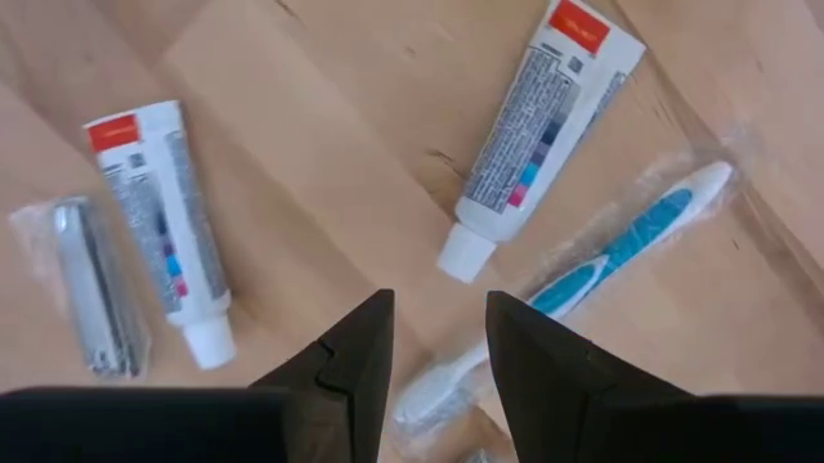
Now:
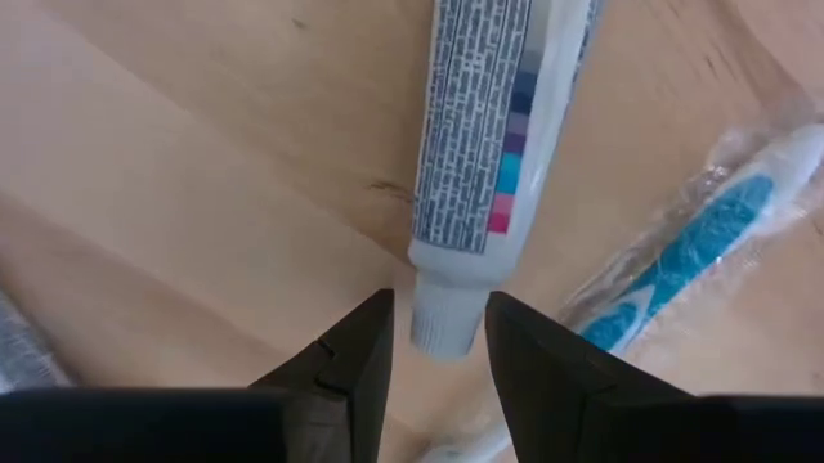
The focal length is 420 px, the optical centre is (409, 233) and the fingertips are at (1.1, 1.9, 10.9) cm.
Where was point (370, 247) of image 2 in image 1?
[423, 195]
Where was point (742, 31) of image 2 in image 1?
[677, 96]
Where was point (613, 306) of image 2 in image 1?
[581, 266]
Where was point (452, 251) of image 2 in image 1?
[484, 207]
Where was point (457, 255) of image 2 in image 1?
[486, 210]
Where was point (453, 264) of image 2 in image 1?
[482, 217]
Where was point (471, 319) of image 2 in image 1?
[483, 258]
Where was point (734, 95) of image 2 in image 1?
[670, 133]
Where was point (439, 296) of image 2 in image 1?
[467, 237]
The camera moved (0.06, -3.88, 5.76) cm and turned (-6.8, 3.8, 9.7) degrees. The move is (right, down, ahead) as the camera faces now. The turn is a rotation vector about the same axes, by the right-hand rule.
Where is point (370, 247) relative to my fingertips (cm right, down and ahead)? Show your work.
In image 1: (423, 195)
Lens distortion: small
Without the rotation = (423, 195) rotated by (6.8, -3.8, -9.7) degrees = (384, 145)
Disparity in y = 145 − 247 = -102 px
Pixels from centre = 145 − 233 = -88 px
Depth = (focal length × move down − pixels from centre × move ahead) / disparity = (420 × (-3.88) − (-88) × 5.76) / (-102) = (-1629.6 − (-506.88)) / (-102) = -1122.72 / (-102) = 11.0 cm
Right of the camera = (x − centre x) × depth / focal length = (370 − 409) × 11.0 / 420 = -1.0 cm
Down from the camera = (y − centre y) × depth / focal length = (247 − 233) × 11.0 / 420 = 0.4 cm
Offset = (right, down, depth) − fingertips = (-1.0, 0.4, 11.0) − (1.1, 1.9, 10.9) = (-2.1, -1.5, 0.1) cm
Between the fingers? maybe
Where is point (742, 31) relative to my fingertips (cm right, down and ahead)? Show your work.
In image 1: (677, 96)
Lens distortion: small
Without the rotation = (677, 96) rotated by (6.8, -3.8, -9.7) degrees = (621, 3)
Disparity in x = 621 − 742 = -121 px
Pixels from centre = 621 − 409 = 212 px
Depth = (focal length × move right − pixels from centre × move ahead) / disparity = (420 × 0.06 − 212 × 5.76) / (-121) = (25.2 − 1221.12) / (-121) = -1195.92 / (-121) = 9.9 cm
Right of the camera = (x − centre x) × depth / focal length = (742 − 409) × 9.9 / 420 = 7.8 cm
Down from the camera = (y − centre y) × depth / focal length = (31 − 233) × 9.9 / 420 = -4.8 cm
Offset = (right, down, depth) − fingertips = (7.8, -4.8, 9.9) − (1.1, 1.9, 10.9) = (6.7, -6.7, -1.0) cm
Between the fingers? no
